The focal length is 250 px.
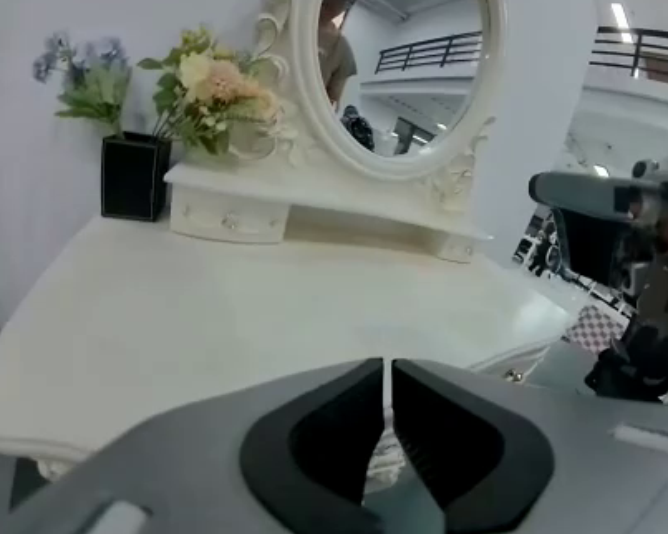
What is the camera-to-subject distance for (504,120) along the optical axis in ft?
1.833

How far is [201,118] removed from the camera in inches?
11.57

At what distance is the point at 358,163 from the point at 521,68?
0.615 meters

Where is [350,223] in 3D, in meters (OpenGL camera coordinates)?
(0.036, 0.098, -0.556)

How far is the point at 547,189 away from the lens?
14.1 centimetres

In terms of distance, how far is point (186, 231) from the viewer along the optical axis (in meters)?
0.361

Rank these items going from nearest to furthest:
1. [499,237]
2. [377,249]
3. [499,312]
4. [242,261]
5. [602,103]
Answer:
1. [242,261]
2. [499,312]
3. [377,249]
4. [499,237]
5. [602,103]

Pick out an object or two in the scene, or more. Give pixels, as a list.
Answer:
- oval mirror (405,42)

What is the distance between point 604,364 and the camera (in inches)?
30.10

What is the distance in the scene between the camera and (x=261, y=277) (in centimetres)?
34.3

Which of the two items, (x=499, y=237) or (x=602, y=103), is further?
(x=602, y=103)

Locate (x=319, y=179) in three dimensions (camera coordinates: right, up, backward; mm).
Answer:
(-34, 176, -496)

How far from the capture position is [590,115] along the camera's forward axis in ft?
5.346

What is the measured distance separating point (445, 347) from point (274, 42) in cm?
54.5

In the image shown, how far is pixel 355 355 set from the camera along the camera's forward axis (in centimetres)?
26.7

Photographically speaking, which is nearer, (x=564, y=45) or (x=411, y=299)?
(x=411, y=299)

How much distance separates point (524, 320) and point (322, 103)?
0.592 m
